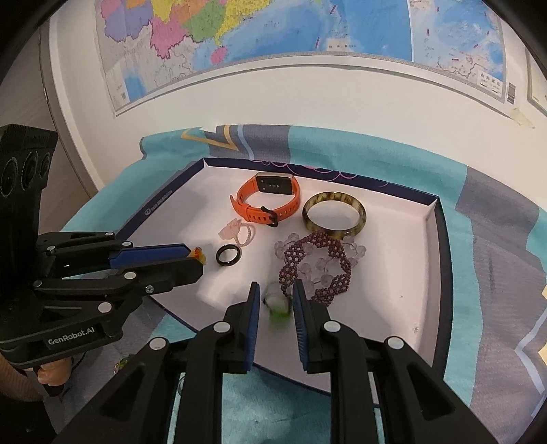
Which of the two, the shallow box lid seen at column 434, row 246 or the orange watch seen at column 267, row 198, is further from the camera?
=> The orange watch
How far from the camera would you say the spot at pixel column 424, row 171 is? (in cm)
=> 20.6 centimeters
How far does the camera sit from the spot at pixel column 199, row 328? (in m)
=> 0.138 meters
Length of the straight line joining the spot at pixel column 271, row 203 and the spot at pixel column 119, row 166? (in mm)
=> 855 millimeters
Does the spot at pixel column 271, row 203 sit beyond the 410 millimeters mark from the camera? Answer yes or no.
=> No
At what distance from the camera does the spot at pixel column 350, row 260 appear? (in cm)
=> 15.5 centimeters
